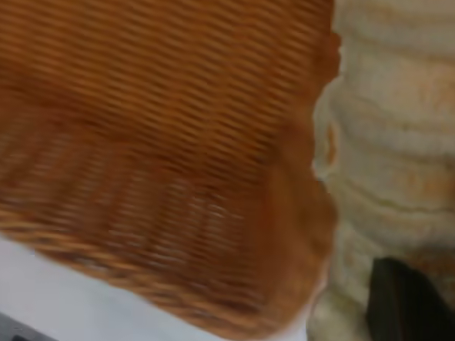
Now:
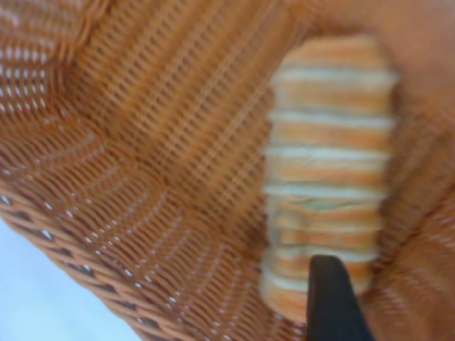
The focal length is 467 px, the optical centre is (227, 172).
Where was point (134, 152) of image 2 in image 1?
[0, 80]
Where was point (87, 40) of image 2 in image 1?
out of view
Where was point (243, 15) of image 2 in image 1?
out of view
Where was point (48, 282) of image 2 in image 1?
out of view
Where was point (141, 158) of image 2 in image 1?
[9, 84]
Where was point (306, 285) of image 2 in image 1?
on the gripper
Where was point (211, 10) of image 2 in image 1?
out of view
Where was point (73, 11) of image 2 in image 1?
out of view
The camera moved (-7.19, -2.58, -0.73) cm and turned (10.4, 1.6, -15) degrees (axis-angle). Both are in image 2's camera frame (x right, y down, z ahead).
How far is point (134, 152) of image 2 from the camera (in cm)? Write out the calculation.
Match in image 1: (0, 80)
Lens distortion: small
With the camera's turn undone = (0, 80) rotated by (-10.4, -1.6, 15) degrees = (11, 108)
Disparity in x = 11 - 134 = -123 px
Pixels from centre = 11 - 227 = -216 px
Depth = (focal length * move right - pixels from centre * move ahead) / disparity = (467 * (-7.19) - (-216) * (-0.73)) / (-123) = (-3357.73 - 157.68) / (-123) = -3515.41 / (-123) = 28.6 cm
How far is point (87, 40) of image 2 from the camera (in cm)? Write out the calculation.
Match in image 1: out of view, so can't triangulate
Estimated depth: about 28.9 cm
